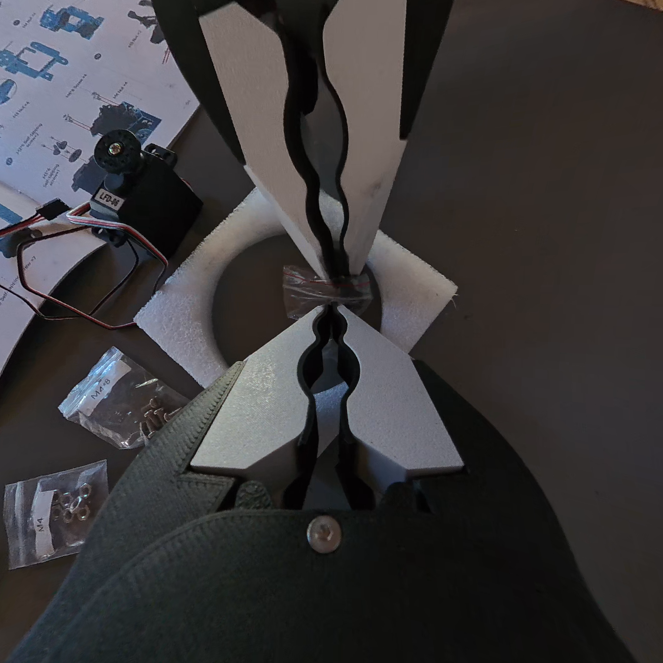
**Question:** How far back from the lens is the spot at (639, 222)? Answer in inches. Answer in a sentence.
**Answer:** The distance between the lens and the spot at (639, 222) is 6 in.

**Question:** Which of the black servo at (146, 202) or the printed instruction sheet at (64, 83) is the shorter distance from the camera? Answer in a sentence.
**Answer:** Of the black servo at (146, 202) and the printed instruction sheet at (64, 83), the shallower in depth is the black servo.

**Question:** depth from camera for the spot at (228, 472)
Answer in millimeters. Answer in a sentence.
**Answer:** The distance between the lens and the spot at (228, 472) is 64 mm.

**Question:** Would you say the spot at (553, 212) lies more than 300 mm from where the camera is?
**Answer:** No.

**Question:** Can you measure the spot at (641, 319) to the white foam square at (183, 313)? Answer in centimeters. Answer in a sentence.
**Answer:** The Euclidean distance from the spot at (641, 319) to the white foam square at (183, 313) measures 23 cm.

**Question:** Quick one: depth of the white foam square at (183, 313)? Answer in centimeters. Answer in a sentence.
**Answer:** The estimated depth of the white foam square at (183, 313) from the camera is 15 cm.

